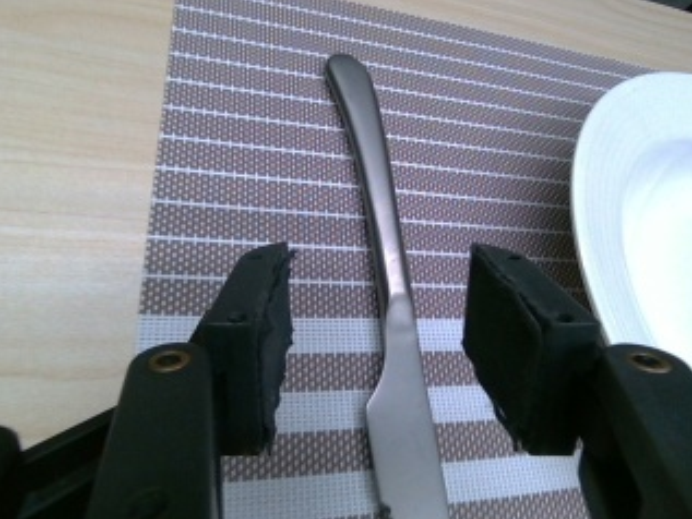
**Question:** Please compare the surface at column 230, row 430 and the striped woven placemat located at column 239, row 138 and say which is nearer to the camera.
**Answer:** the surface at column 230, row 430

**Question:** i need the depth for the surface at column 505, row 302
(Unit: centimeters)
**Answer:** 8.4cm

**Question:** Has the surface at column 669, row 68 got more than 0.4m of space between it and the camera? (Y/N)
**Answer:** N

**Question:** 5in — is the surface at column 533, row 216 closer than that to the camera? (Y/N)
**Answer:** N

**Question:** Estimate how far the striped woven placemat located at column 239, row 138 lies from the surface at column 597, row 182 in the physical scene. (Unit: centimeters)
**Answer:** 12.8cm

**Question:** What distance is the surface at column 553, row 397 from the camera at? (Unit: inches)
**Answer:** 3.0in

